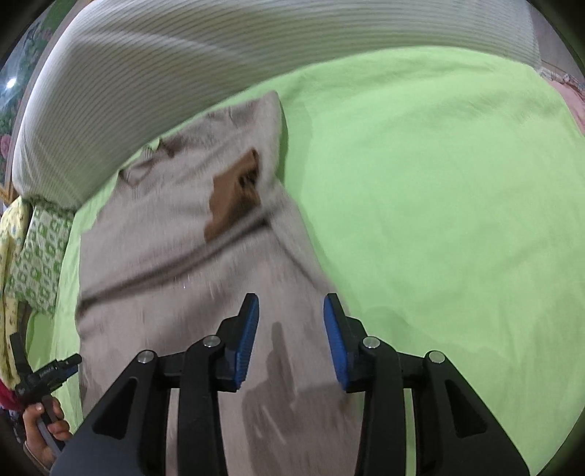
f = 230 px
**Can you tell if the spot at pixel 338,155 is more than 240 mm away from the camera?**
No.

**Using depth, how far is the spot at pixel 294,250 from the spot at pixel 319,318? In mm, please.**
51 mm.

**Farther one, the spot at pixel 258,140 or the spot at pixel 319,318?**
The spot at pixel 258,140.

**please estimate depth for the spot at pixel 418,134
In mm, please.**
163 mm.

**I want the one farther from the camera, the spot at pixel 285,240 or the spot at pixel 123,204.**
The spot at pixel 123,204.

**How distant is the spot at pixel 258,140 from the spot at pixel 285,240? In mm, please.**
110 mm.

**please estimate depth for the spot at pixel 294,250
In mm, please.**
162 mm.

